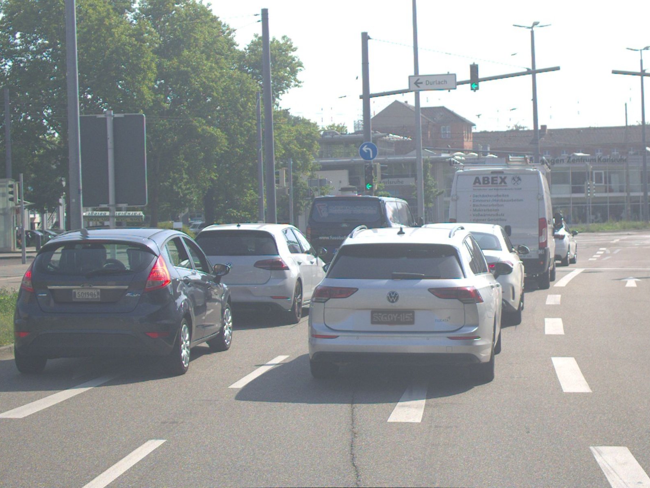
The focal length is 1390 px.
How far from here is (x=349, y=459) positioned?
29.2 ft

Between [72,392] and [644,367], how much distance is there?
19.5ft

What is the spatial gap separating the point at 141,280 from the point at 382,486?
18.5 feet

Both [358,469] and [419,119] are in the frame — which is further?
[419,119]

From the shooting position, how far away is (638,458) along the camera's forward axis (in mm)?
8829

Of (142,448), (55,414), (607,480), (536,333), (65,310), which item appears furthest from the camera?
(536,333)

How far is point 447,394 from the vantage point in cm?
1221

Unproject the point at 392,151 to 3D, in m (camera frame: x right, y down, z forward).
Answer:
(2.10, -2.86, 43.47)

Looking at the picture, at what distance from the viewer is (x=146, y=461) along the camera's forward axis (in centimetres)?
886

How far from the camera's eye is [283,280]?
1949 centimetres

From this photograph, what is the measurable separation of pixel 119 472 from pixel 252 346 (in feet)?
27.3

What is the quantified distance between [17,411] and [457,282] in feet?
12.9

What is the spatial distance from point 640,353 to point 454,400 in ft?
15.3

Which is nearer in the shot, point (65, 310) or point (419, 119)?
point (65, 310)

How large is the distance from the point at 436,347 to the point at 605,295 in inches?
588

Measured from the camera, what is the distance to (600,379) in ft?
43.8

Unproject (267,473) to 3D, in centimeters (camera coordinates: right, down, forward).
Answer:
(-35, 138, 848)

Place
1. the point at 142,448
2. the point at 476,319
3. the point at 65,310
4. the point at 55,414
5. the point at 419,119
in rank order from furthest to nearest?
1. the point at 419,119
2. the point at 65,310
3. the point at 476,319
4. the point at 55,414
5. the point at 142,448

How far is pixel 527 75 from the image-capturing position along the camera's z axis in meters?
43.3

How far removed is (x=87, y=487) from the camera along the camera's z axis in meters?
7.99

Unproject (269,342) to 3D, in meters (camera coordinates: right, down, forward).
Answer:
(-0.68, 1.21, 17.22)

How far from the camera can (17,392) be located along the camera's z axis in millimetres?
12484
